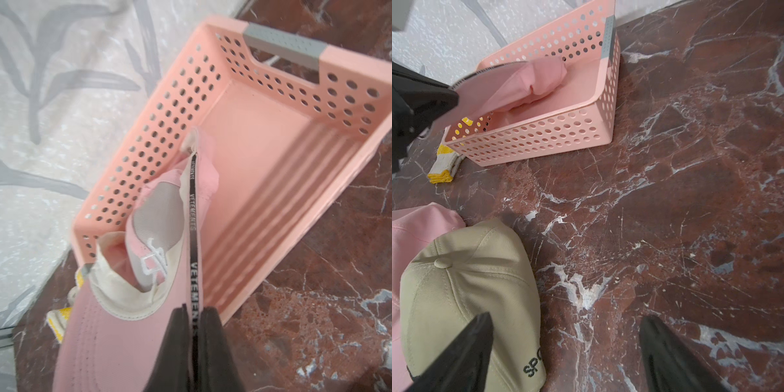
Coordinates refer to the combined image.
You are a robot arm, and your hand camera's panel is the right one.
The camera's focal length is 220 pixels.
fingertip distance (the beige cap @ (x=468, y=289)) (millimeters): 147
